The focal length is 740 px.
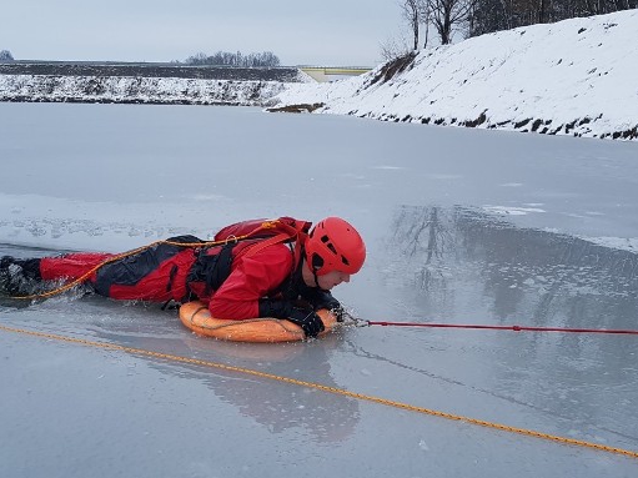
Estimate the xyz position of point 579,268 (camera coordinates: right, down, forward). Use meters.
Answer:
(1.75, 0.21, 5.08)

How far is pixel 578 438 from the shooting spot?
2518 mm

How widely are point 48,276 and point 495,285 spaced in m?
2.72

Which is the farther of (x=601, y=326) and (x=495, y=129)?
(x=495, y=129)

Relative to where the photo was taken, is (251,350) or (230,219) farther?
(230,219)

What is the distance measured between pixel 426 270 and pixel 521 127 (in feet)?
44.7

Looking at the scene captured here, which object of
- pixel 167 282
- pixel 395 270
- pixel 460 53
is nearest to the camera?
pixel 167 282

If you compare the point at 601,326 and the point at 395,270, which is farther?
the point at 395,270

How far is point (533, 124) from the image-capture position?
682 inches

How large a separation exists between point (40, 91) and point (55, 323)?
42.5 meters

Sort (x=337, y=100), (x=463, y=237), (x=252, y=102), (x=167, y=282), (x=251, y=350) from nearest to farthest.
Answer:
(x=251, y=350)
(x=167, y=282)
(x=463, y=237)
(x=337, y=100)
(x=252, y=102)

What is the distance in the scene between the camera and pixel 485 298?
4308 millimetres

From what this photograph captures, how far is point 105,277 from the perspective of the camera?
4.22 metres

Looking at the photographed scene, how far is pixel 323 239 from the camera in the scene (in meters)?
3.53

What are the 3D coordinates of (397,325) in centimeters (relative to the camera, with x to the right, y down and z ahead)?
(39, 44, 372)

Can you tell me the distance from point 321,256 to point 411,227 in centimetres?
291

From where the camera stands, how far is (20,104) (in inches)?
1423

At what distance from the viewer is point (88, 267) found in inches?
170

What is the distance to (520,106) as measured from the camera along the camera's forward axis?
60.8 ft

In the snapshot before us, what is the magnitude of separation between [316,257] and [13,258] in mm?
2038

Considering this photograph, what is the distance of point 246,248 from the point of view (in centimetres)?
389

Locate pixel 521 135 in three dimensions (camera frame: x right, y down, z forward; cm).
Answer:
(435, -222, 1648)

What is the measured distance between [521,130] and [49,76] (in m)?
35.2
